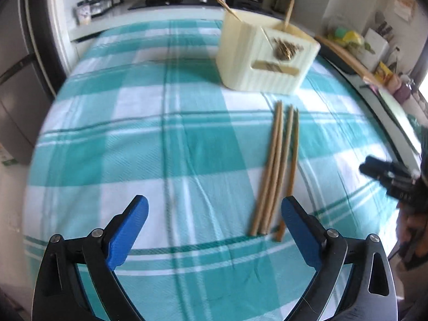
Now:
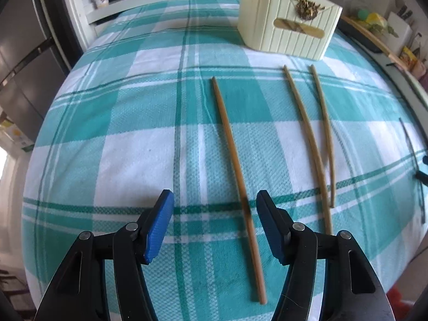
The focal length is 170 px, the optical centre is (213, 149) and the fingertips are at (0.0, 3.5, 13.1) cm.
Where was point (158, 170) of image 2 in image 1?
[153, 218]
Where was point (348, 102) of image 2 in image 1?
[316, 138]
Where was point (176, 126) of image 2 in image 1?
[163, 178]
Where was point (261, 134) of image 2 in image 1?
[236, 182]
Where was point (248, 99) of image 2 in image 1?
[225, 148]
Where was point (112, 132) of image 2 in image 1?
[106, 181]
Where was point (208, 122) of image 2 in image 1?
[191, 173]
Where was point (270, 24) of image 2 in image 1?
[247, 66]
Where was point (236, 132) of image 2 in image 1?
[215, 181]
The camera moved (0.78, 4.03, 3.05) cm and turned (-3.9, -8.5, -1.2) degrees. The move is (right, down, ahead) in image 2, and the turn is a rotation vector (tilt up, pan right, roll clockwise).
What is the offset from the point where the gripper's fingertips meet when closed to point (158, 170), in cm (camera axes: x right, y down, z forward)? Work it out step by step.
In image 1: (153, 218)
Lens distortion: too large to triangulate
Estimated depth ≈ 13.7 cm
Right of the camera ≈ -4.7 cm
Down from the camera ≈ 1.7 cm
From the fingertips = (right, down, depth) − fingertips = (-4.7, 1.7, 13.7) − (0.0, 3.5, 13.1) = (-4.7, -1.8, 0.6) cm
Between the fingers? maybe
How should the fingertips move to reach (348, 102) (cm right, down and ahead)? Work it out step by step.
In image 1: (316, 138)
Lens distortion: too large to triangulate
Estimated depth ≈ 19.2 cm
Right of the camera ≈ 20.6 cm
Down from the camera ≈ -7.3 cm
From the fingertips = (right, down, depth) − fingertips = (20.6, -7.3, 19.2) − (0.0, 3.5, 13.1) = (20.6, -10.8, 6.1) cm
Between the fingers? no
